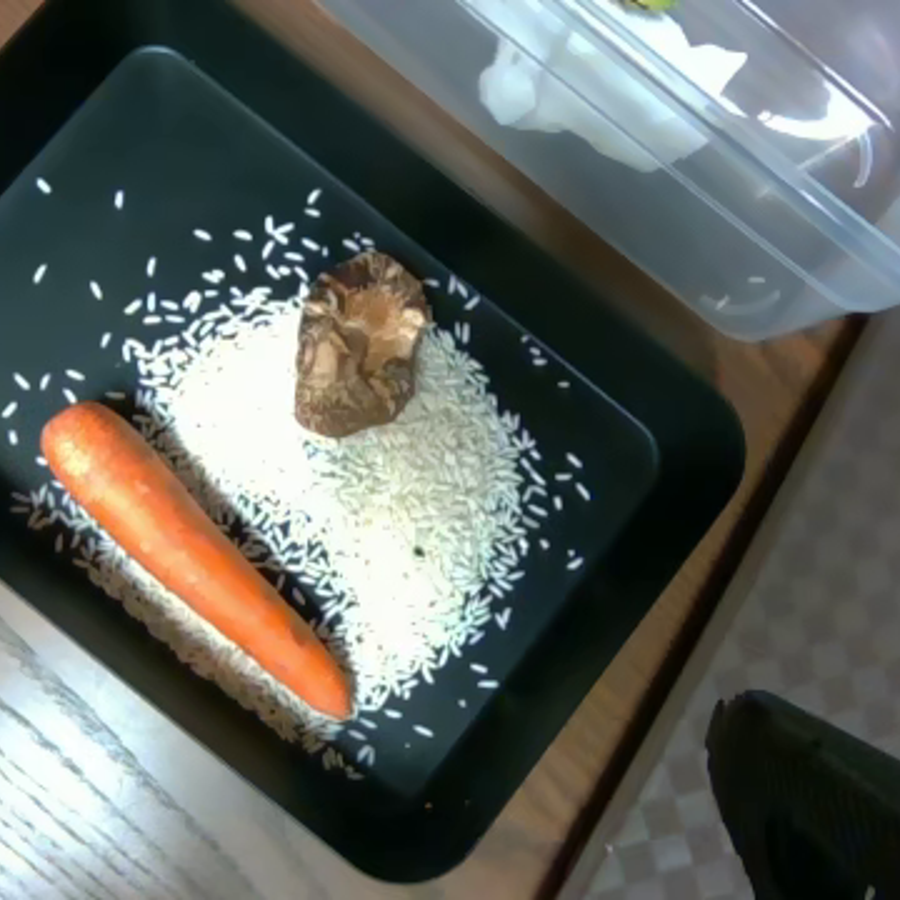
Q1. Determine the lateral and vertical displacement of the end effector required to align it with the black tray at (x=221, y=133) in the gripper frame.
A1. 40 millimeters to the left, 46 millimeters up.

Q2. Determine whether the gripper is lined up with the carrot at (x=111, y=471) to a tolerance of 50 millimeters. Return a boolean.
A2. False

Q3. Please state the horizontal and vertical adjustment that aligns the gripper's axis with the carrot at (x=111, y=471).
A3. 68 millimeters to the left, 45 millimeters down.

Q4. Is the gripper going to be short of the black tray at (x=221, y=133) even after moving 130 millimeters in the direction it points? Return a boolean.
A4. True

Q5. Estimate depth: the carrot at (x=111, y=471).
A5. 253 millimeters.

